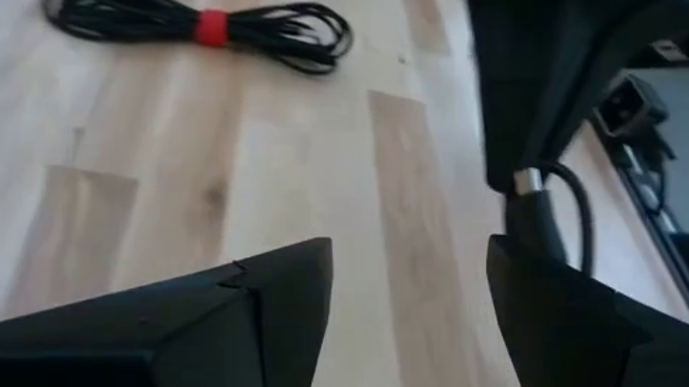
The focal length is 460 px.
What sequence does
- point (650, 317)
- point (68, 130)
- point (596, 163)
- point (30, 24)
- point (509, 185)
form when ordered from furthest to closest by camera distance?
point (596, 163), point (30, 24), point (68, 130), point (509, 185), point (650, 317)

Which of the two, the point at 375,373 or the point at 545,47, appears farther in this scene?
the point at 375,373

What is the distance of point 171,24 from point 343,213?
0.547 feet

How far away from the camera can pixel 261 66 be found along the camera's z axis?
0.320m

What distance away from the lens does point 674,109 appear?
8.705 feet

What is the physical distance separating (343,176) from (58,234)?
0.494 feet

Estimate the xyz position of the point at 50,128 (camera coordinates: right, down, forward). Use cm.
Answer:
(-15.1, -3.3, 23.8)

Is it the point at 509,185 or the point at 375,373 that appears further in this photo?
the point at 375,373

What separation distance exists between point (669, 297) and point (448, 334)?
196mm

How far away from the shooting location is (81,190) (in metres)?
0.224

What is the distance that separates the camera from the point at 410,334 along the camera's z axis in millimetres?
237

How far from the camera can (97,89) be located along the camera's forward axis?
0.263 meters

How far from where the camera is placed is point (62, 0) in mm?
283

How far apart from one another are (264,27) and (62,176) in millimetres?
161

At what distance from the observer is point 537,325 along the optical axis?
79 millimetres

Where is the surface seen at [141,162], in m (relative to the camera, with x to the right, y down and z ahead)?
(-0.106, -0.016, 0.244)

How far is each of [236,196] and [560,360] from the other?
0.668ft

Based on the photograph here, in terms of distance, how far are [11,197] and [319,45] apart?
0.206 m

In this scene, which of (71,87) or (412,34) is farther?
(412,34)

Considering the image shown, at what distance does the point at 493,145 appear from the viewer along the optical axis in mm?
162

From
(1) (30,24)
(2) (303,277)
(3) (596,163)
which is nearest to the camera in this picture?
(2) (303,277)

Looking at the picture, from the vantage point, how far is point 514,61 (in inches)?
5.91

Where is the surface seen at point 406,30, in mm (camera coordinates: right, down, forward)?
(58, -153, 419)
